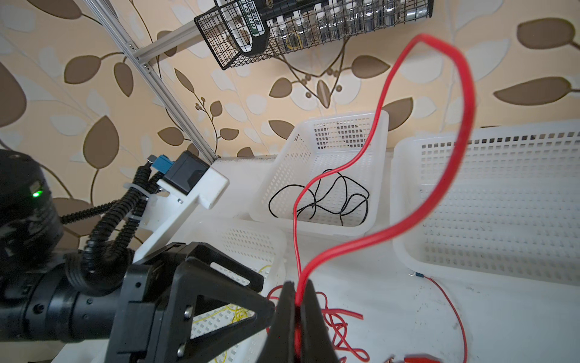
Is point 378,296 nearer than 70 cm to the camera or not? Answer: Yes
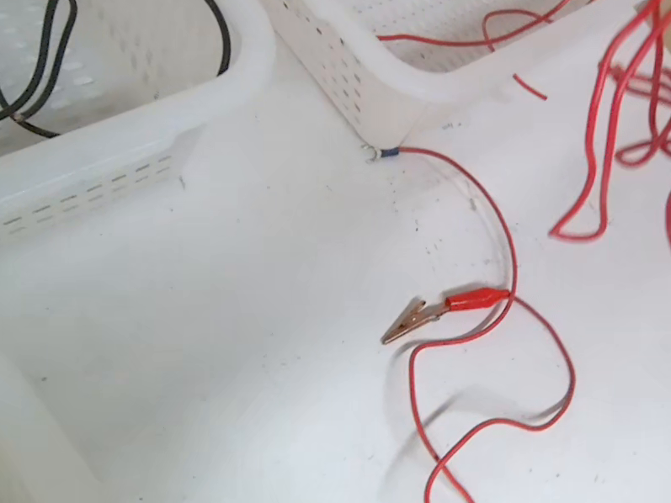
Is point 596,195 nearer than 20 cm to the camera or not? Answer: No
